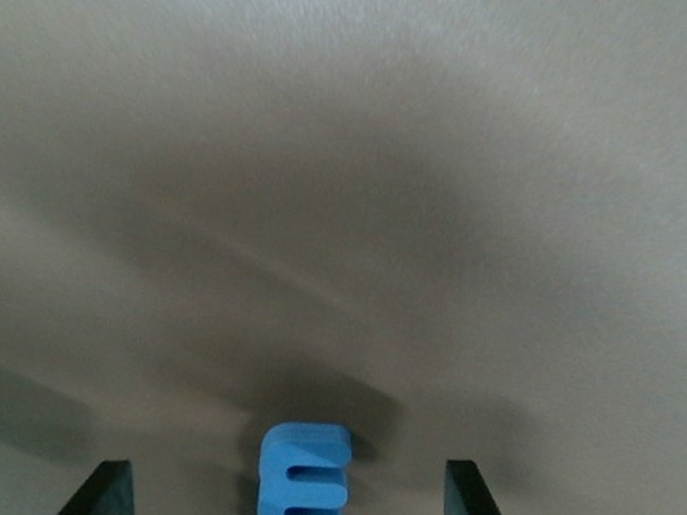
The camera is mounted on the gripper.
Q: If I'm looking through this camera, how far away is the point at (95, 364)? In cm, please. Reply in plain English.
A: The camera is separated from the point at (95, 364) by 15.4 centimeters.
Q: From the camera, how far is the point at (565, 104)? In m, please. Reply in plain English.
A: In camera coordinates, the point at (565, 104) has a depth of 0.136 meters.
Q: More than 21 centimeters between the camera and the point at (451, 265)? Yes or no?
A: No.
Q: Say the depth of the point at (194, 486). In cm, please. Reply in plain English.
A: Along the camera's viewing axis, the point at (194, 486) is 16.8 centimeters out.
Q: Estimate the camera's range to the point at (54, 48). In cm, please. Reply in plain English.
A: In this image, the depth of the point at (54, 48) is roughly 12.7 centimeters.
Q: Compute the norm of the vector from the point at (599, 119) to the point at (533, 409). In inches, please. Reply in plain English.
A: The segment joining the point at (599, 119) and the point at (533, 409) has a length of 3.1 inches.
